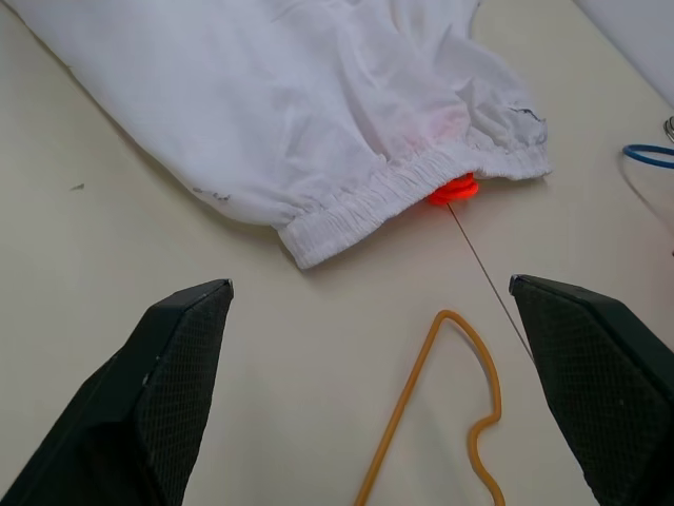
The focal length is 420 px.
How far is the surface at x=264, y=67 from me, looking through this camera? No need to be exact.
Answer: Approx. 26 cm.
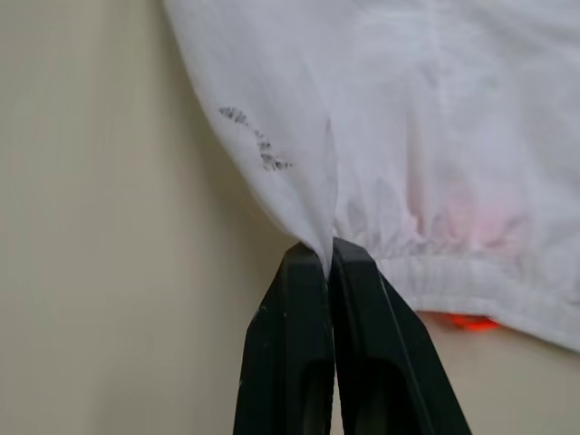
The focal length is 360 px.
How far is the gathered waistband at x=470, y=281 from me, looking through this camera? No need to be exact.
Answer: Approx. 12 cm.
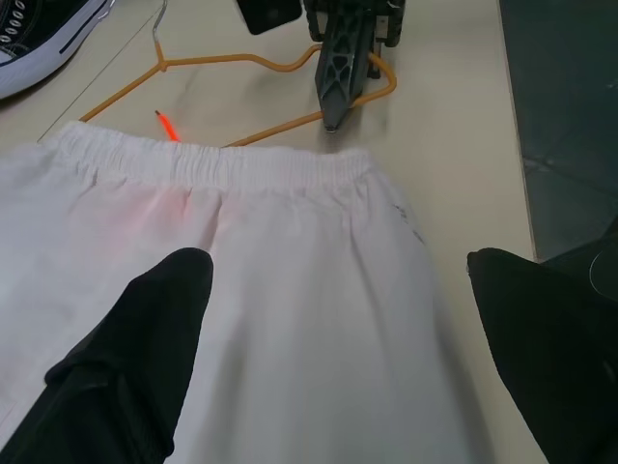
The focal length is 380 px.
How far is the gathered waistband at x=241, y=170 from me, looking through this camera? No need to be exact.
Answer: Approx. 21 cm.
